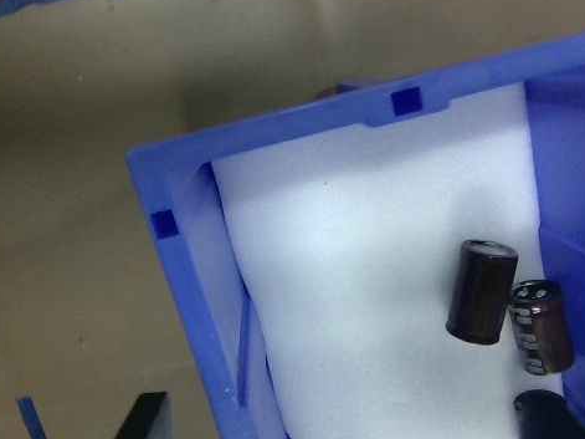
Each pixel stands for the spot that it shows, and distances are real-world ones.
1. I want to know how far pixel [10, 131] is from pixel [46, 314]. No need to be exact.
Approx. 0.11 m
2. what depth is pixel [445, 314] at
No need to be exact.
Approx. 0.34 m
3. Tell me the distance from the viewpoint to pixel [158, 285]. No need to be exact.
Approx. 0.35 m
4. pixel [46, 314] further than 0.17 m from cam
Yes or no?
Yes
5. Guess how far pixel [10, 131] is from the lens. No need to be exact.
Approx. 0.33 m
6. Kindly provide the distance between pixel [158, 285] and pixel [445, 314]. No need to be exact.
Approx. 0.17 m
